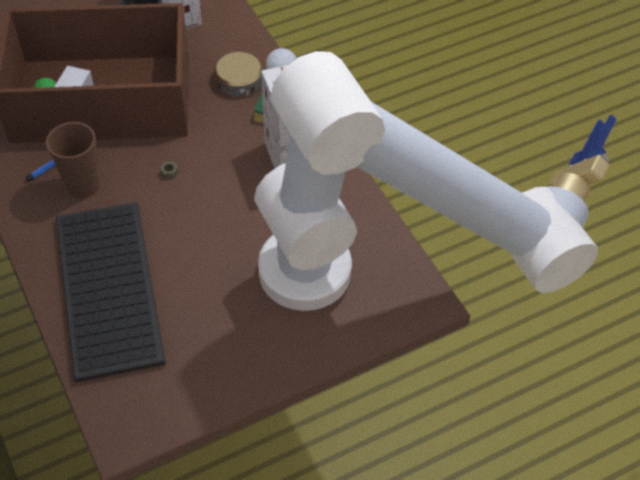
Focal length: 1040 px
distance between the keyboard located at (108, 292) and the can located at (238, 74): 0.48 m.
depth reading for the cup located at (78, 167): 1.61 m.
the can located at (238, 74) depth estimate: 1.81 m.
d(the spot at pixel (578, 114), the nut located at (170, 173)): 1.54 m.
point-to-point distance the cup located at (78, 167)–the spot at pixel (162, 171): 0.15 m.
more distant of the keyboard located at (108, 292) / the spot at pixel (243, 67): The spot at pixel (243, 67).
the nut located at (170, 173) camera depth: 1.70 m.
